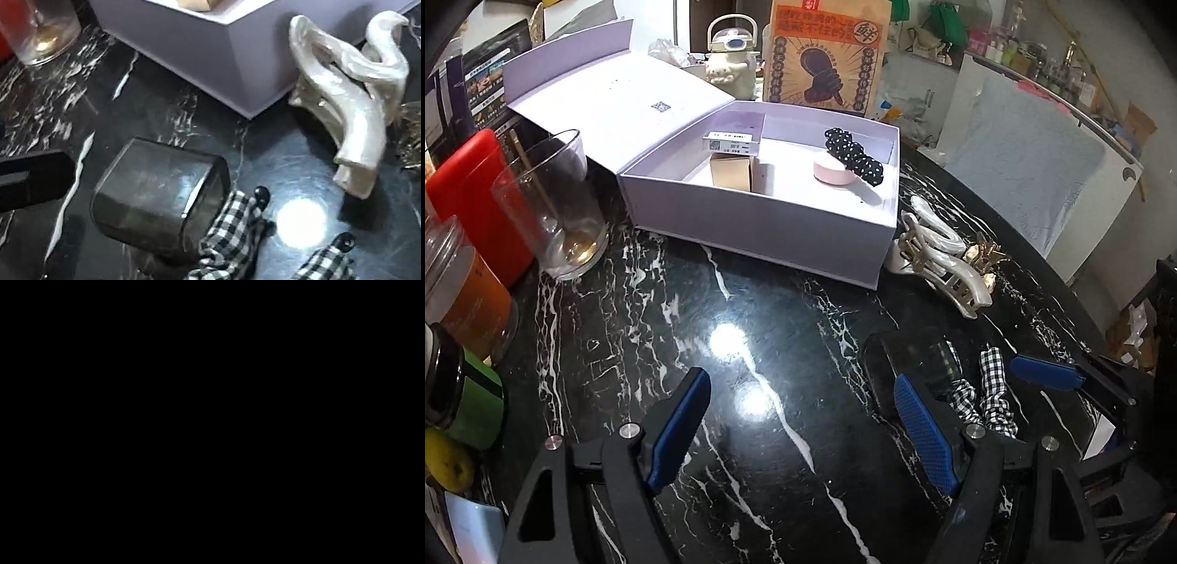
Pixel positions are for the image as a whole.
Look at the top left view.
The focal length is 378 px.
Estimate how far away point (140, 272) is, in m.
0.160
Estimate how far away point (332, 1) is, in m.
0.195
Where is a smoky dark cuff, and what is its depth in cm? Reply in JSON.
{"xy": [163, 201], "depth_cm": 13.7}
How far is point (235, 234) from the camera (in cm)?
14.0
